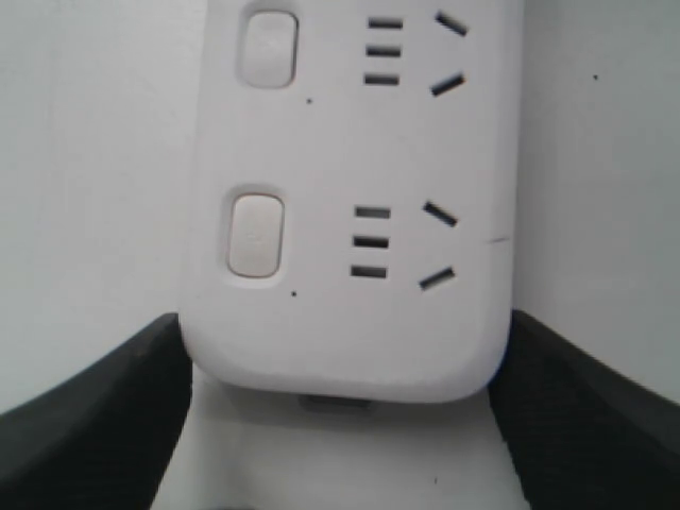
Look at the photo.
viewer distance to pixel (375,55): 0.117 m
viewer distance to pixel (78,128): 0.147 m
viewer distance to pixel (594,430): 0.078 m
